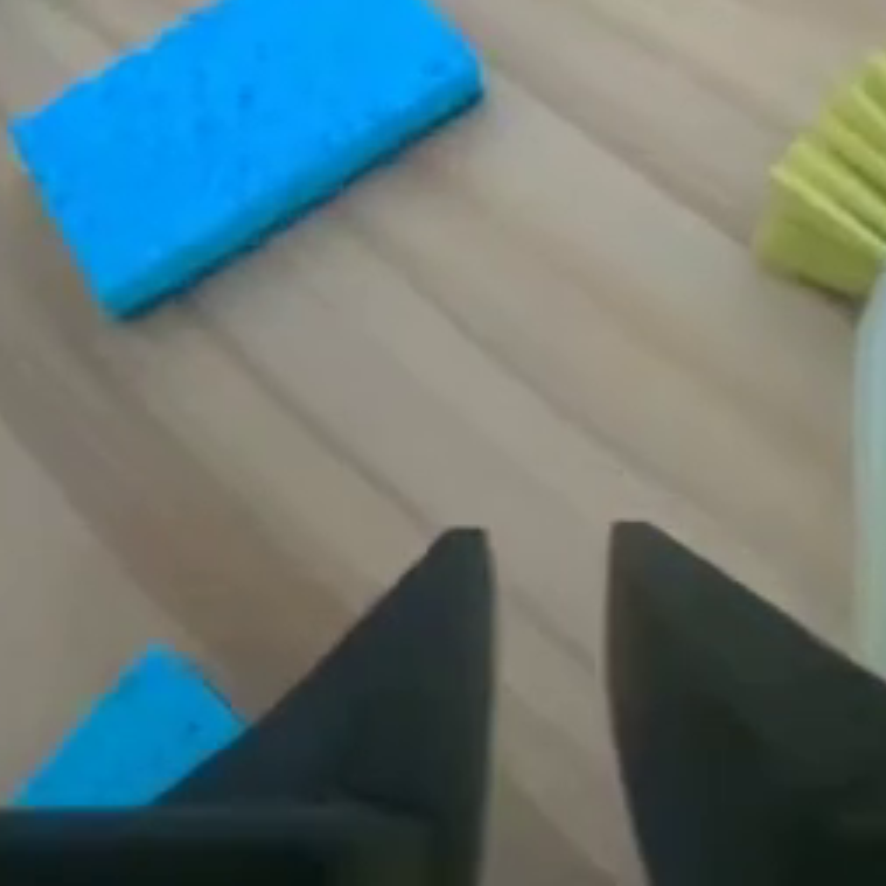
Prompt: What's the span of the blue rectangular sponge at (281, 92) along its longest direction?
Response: 4.0 inches.

